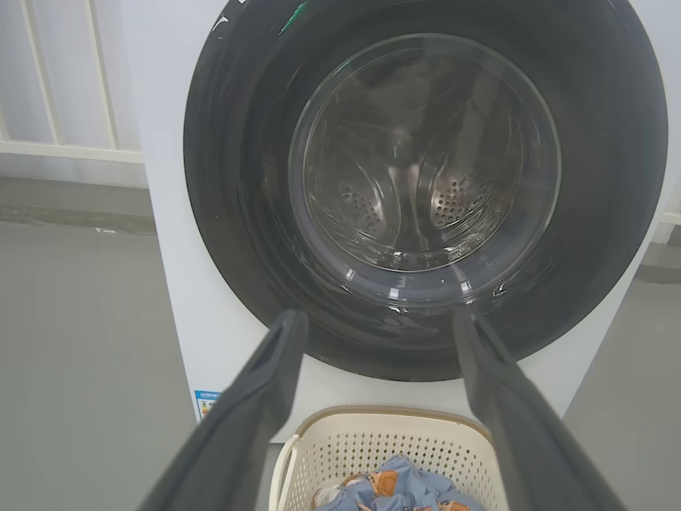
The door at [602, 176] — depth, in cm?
33.9 cm

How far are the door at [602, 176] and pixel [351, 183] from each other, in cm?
26.7 cm

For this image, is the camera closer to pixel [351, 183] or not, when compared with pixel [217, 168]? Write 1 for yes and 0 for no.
0

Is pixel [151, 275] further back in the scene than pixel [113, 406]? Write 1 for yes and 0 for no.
1

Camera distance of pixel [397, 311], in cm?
46.4 cm

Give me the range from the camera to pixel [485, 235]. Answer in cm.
44.9 cm

